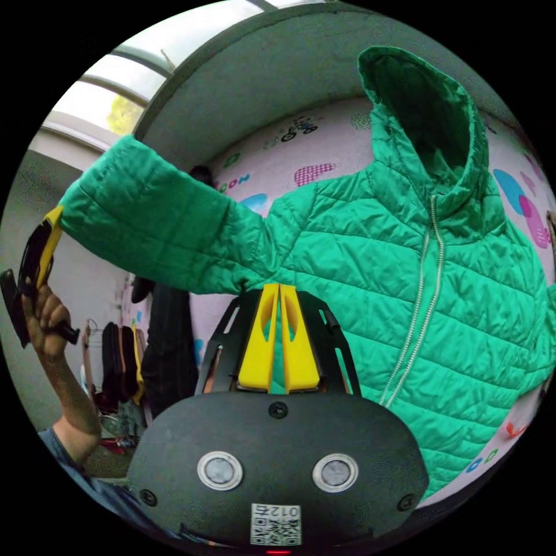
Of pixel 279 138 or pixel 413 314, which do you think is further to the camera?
pixel 279 138

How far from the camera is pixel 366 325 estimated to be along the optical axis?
15.5 centimetres

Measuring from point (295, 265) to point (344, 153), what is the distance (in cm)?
25.0

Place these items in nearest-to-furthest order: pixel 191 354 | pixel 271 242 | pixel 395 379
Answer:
pixel 395 379, pixel 271 242, pixel 191 354

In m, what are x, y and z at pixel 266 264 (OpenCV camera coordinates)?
(-0.016, -0.024, 0.221)

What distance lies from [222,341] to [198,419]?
3.8 cm

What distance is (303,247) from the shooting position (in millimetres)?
206

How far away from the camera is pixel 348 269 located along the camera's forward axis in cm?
17.6

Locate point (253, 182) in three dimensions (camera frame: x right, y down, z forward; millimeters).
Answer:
(-61, -242, 349)

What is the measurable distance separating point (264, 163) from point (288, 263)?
30.7 cm

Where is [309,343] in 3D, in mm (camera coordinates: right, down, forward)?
(15, 29, 73)

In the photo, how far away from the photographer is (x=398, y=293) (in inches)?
5.69

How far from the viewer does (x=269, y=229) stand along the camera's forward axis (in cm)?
23.5

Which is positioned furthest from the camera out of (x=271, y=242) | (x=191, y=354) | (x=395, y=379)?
(x=191, y=354)

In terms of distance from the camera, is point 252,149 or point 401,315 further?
point 252,149

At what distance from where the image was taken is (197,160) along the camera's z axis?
516mm

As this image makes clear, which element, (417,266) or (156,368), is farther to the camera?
(156,368)

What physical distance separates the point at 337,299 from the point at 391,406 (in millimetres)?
139

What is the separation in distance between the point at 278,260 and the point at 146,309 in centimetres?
72.3

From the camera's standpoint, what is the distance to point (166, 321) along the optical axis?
320 mm

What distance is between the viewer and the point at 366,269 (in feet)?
0.542

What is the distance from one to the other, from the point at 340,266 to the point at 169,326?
1.215 ft

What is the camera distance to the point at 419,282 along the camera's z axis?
0.135m
